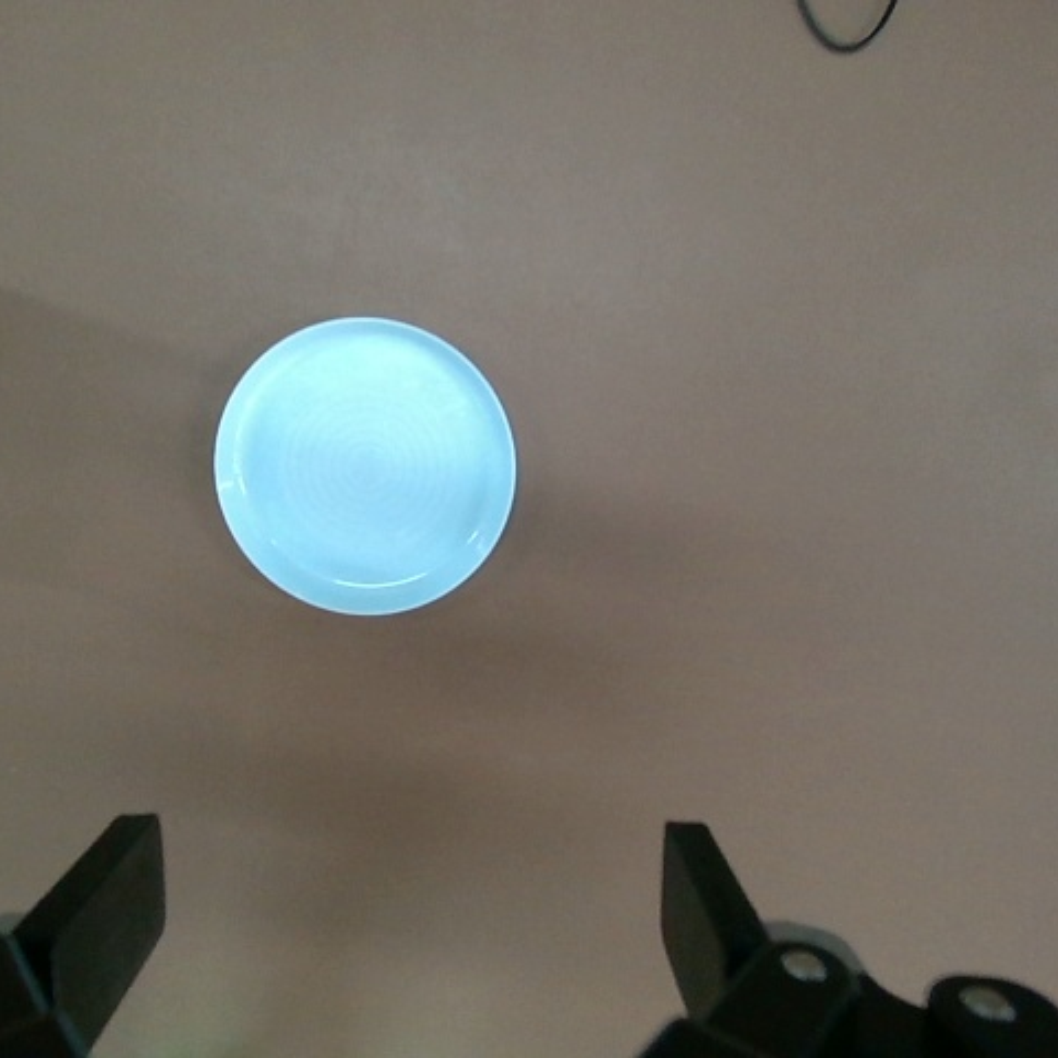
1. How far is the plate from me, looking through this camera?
53.9 cm.
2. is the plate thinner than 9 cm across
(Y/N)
N.
